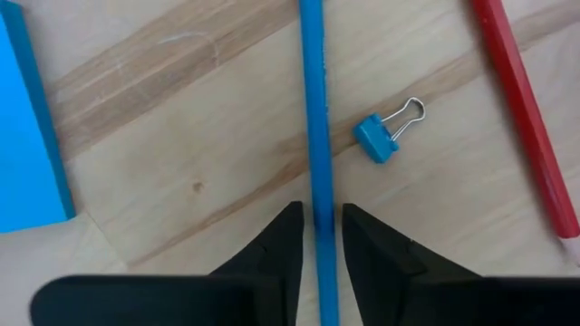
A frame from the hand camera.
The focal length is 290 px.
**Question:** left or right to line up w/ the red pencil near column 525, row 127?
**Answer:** right

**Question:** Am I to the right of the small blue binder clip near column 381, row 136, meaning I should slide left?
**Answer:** Nope

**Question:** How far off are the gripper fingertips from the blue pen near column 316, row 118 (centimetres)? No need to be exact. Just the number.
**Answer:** 4

